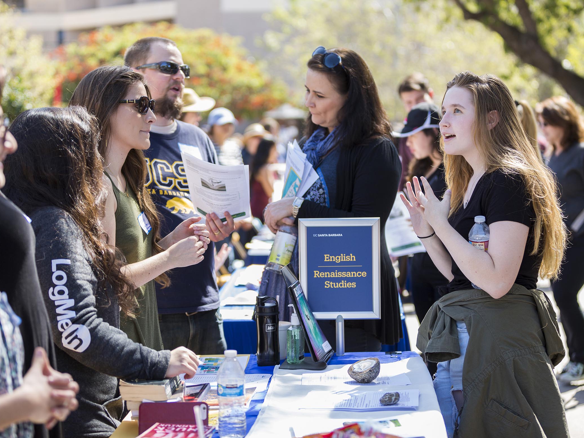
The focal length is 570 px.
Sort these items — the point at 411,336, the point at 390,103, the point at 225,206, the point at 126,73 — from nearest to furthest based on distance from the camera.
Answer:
the point at 126,73, the point at 225,206, the point at 411,336, the point at 390,103

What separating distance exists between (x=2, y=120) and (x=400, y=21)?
1200 inches

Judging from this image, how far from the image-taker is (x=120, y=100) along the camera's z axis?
2367 millimetres

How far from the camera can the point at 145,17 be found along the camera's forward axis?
37.5 meters

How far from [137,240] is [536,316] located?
1596mm

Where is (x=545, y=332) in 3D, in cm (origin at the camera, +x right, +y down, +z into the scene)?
(96, 43, 218)

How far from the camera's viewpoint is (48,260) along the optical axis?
173cm

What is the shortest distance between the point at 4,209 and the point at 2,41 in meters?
22.1

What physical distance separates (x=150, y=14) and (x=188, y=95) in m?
34.9

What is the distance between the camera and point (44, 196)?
1.80 meters

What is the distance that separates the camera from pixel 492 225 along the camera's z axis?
6.95 ft

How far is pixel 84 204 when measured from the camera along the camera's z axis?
6.09 ft

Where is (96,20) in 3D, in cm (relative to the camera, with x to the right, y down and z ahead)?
(-1320, -1340, 3865)

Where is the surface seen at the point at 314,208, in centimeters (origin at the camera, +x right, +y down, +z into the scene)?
(11, -5, 272)

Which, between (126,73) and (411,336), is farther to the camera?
(411,336)

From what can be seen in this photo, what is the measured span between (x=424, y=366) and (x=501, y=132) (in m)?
0.99

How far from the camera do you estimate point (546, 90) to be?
76.1 feet

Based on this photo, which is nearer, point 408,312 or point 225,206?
point 225,206

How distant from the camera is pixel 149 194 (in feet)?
9.06

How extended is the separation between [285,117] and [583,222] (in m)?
21.1

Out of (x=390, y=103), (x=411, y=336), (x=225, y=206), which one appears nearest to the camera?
(x=225, y=206)

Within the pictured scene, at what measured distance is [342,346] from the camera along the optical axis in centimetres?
253

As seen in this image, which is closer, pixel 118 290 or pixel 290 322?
pixel 118 290
